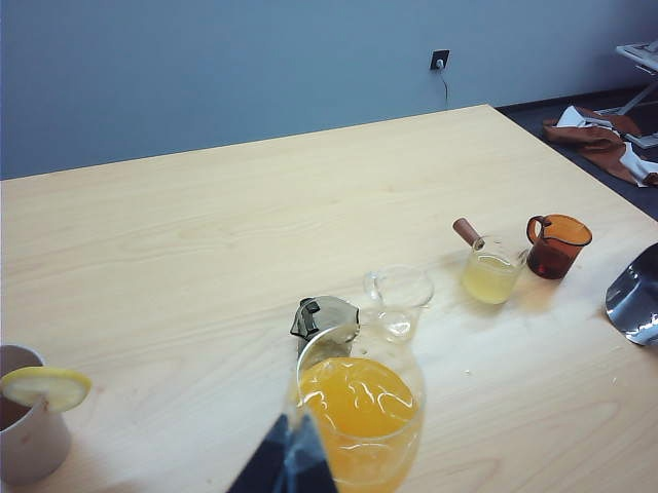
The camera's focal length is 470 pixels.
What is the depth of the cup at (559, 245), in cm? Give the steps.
Actual size ~ 7.9 cm
Opposite edges: (559, 215), (559, 278)
Apparent size = 278 - 215 = 63 px
Depth = focal length * actual size / apparent size = 470 * 7.9 / 63 = 58.9 cm
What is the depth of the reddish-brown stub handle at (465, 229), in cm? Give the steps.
Actual size ~ 3.6 cm
Opposite edges: (456, 221), (476, 240)
Apparent size = sqrt((476 - 456)**2 + (240 - 221)**2) = 28 px
Depth = focal length * actual size / apparent size = 470 * 3.6 / 28 = 60.4 cm
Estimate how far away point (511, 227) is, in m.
0.657
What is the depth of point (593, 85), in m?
3.002
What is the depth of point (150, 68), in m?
1.667
